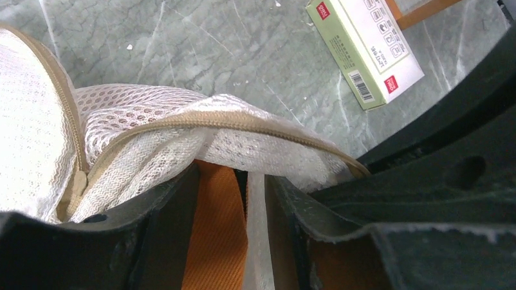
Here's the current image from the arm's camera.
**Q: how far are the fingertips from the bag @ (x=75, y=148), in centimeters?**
Looks like 7.4 cm.

